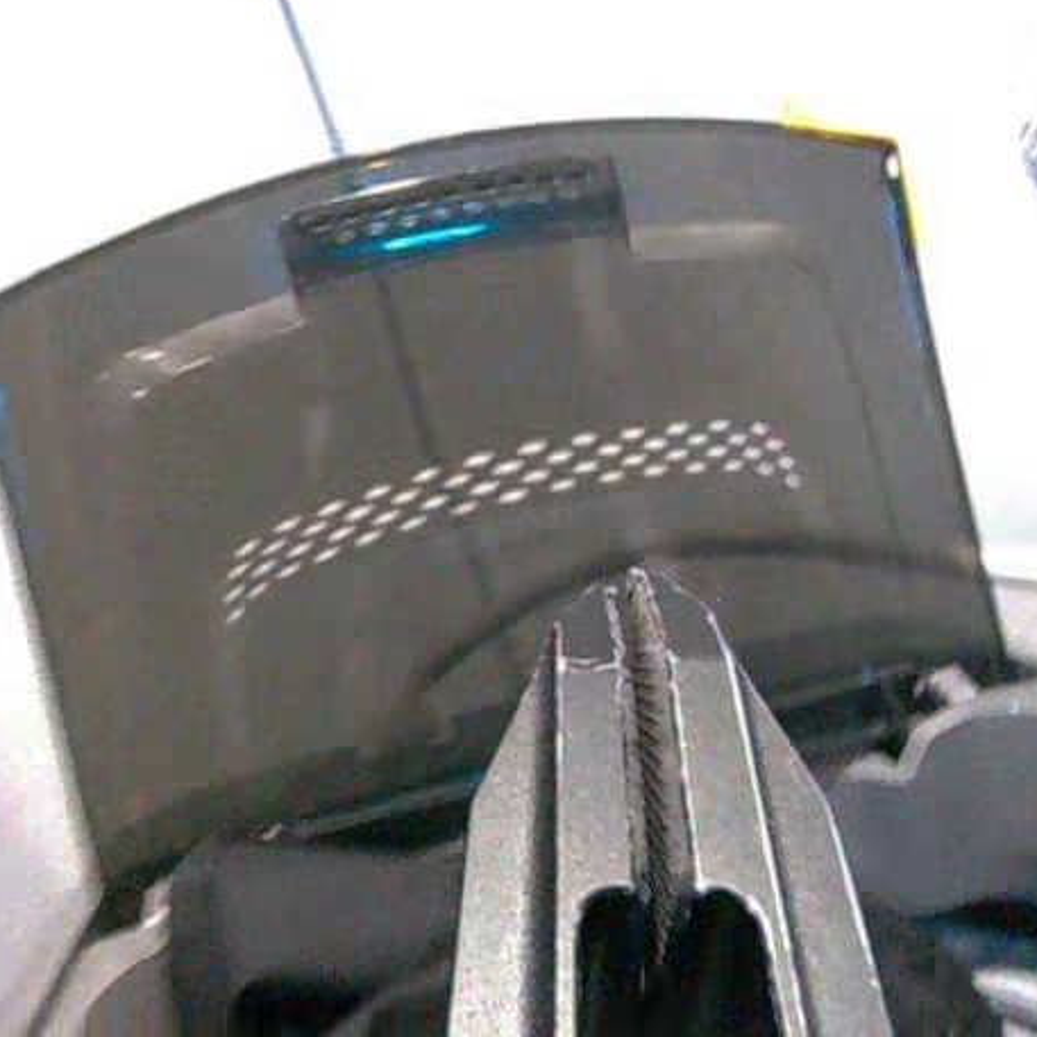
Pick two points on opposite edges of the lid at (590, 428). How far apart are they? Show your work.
Physical size: about 43.9 cm
Opposite edges: (28, 569), (929, 344)
Size in the image = sqrt((929 - 28)^2 + (569 - 344)^2) = 929 px
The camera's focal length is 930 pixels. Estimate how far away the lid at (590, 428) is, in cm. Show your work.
Distance from the camera = focal length * physical size / size in the image = 930 * 43.9 / 929 = 43.9 cm
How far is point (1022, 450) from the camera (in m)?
0.647
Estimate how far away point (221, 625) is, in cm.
42.0
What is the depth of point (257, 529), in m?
0.420
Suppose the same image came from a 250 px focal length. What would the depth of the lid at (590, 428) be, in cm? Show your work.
Distance from the camera = focal length * physical size / size in the image = 250 * 43.9 / 929 = 11.8 cm
